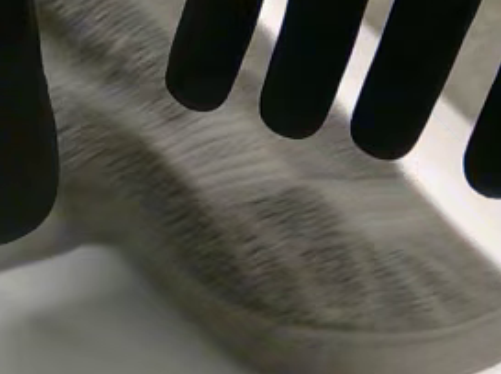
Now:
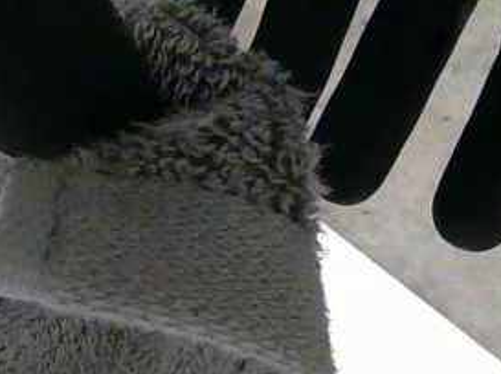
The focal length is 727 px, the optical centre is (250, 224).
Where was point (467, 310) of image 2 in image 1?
out of view
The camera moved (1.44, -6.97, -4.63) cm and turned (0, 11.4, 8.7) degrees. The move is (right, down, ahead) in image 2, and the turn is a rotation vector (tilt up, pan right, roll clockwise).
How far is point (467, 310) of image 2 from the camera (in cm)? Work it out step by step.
Same point in image 1: out of view, so can't triangulate
Depth ≈ 62.1 cm
